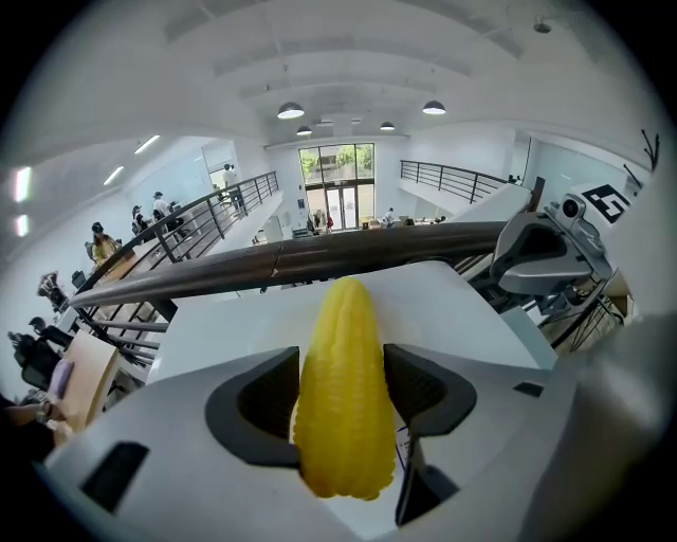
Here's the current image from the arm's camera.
Let me know the depth of pixel [444, 305]. Give it in cm. Digits only. 18.3
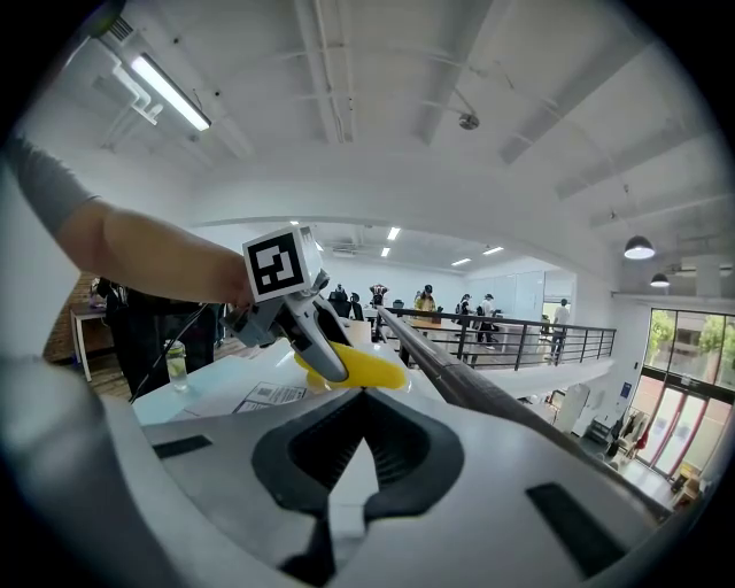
Let me know the depth of the corn cob at [363, 371]. Give it in cm. Digits only. 21.8
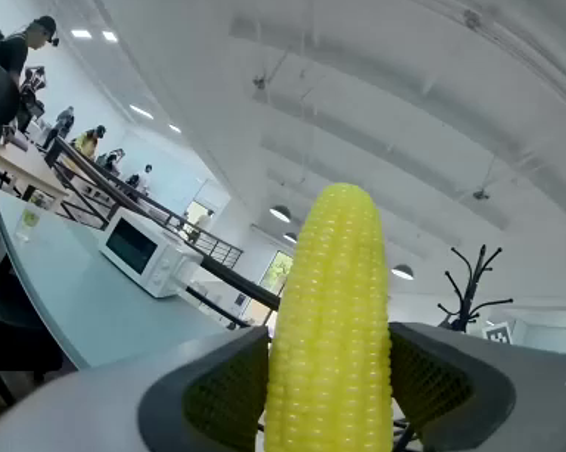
Let me know the depth of pixel [426, 55]. Give it in cm. Digits only. 158.3
